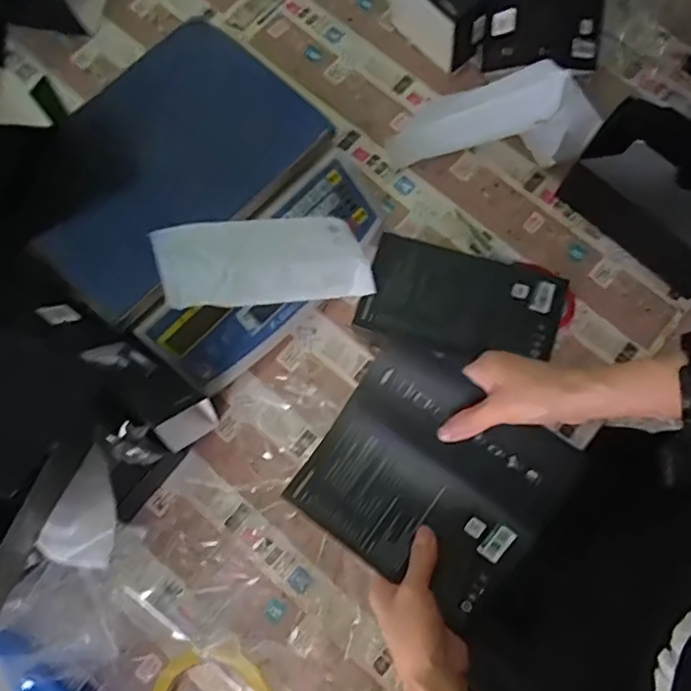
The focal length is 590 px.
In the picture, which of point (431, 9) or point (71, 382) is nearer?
point (71, 382)

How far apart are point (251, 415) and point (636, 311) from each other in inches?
16.69

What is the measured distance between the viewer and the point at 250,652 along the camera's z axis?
54.6cm

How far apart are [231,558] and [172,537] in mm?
61

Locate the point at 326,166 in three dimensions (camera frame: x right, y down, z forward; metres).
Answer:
(-0.019, -0.173, 0.569)

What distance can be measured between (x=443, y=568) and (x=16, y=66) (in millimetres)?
737

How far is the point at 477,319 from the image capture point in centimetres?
54.1

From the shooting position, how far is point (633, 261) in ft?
2.093

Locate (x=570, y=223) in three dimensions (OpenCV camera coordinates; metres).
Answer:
(0.250, -0.136, 0.654)

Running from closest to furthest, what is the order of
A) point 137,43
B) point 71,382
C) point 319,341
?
point 71,382 → point 319,341 → point 137,43

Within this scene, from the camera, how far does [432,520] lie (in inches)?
18.34

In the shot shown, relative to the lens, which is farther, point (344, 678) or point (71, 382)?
point (344, 678)

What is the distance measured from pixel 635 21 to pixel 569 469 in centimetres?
58.3

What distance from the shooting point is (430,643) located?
40.2cm

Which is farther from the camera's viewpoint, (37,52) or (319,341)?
(37,52)

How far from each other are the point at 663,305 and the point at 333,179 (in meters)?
0.378

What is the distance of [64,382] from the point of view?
1.456 feet

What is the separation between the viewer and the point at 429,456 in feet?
1.541

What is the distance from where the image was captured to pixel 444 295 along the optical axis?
54.7 cm

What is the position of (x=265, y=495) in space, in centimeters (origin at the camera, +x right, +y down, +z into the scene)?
(-7.9, 14.8, 57.9)

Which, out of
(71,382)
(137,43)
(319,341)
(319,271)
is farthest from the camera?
(137,43)

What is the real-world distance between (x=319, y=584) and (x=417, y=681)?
0.193 meters

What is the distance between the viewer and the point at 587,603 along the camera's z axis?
16.67 inches
